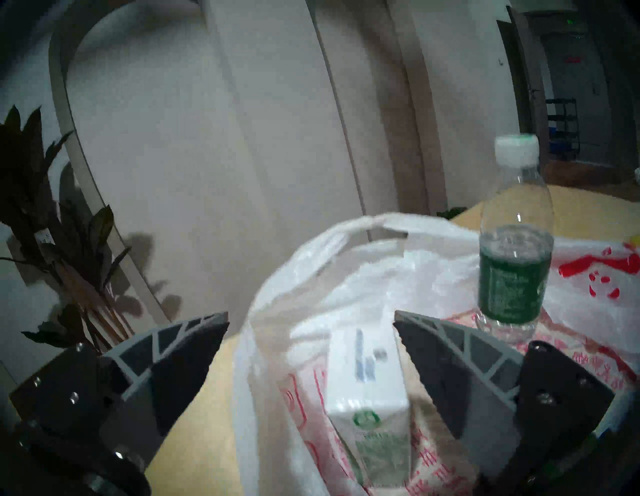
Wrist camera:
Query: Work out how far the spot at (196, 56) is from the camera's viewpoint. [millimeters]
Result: Roughly 1070 millimeters.
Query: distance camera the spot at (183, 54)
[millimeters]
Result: Roughly 1041 millimeters.
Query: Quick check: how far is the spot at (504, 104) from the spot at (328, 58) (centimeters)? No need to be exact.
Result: Roughly 234 centimeters.
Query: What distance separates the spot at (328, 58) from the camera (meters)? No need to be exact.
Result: Roughly 1.37 meters.
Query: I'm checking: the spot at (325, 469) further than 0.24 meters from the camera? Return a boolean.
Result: False
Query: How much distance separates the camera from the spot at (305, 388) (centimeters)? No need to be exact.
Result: Roughly 22 centimeters.
